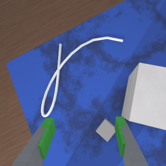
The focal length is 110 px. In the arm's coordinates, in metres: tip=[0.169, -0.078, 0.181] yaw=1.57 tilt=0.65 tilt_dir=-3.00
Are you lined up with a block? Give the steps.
Block: at (105, 129)
Spot straight below the gripper: (96, 113)
Offset right in the image ≈ 0.021 m
Offset up in the image ≈ -0.031 m
Image right, in the arm's axes = (cos(yaw), sin(yaw)) = (cos(1.57), sin(1.57)) = (0.001, 1.000)
Image up, in the arm's axes = (-sin(yaw), cos(yaw)) = (-1.000, 0.001)
Move = offset right × image right + offset up × image up = 0.021 × (0.001, 1.000) + (-0.031) × (-1.000, 0.001) = (0.031, 0.021) m
Goal = tip + move = (0.169, -0.078) + (0.031, 0.021) = (0.200, -0.057) m
Distance to move = √(0.031² + 0.021²) = 0.037 m
Lined up (within 0.02 m)? 0.037 ≥ 0.02, so no
